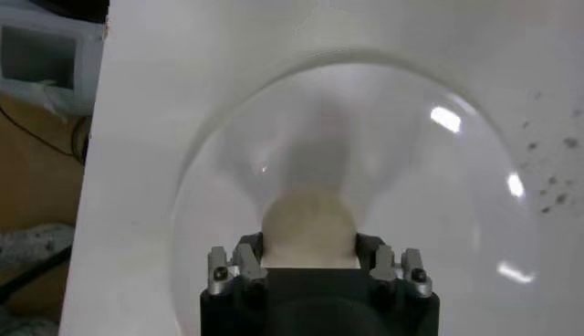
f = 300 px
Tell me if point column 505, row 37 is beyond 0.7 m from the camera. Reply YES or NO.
NO
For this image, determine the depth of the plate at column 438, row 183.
Estimated at 27.7 cm.
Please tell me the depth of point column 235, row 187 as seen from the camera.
Its depth is about 25.9 cm.
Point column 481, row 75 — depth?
Approximately 28.9 cm.
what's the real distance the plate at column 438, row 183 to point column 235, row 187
About 18.3 cm.
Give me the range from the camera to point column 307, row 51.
I'd say 27.5 cm.
